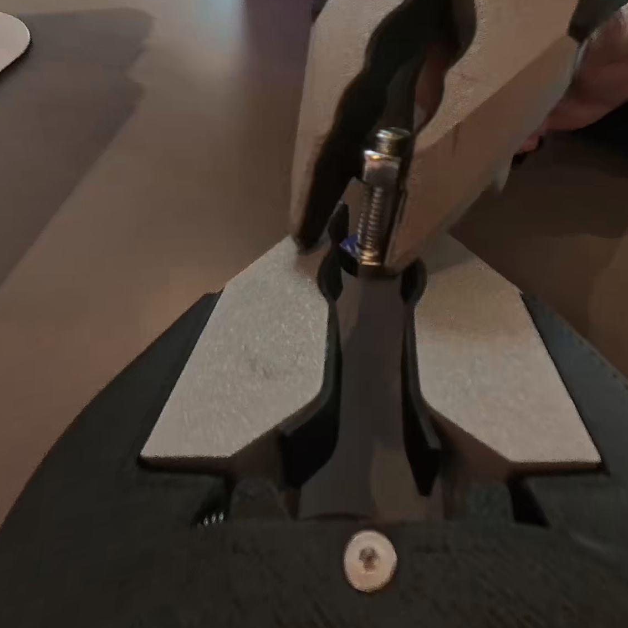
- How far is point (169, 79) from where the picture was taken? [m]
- Approximately 0.250 metres
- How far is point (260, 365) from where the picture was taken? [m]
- Approximately 0.083 metres
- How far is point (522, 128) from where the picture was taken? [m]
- Approximately 0.089 metres
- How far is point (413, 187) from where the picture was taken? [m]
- Approximately 0.089 metres
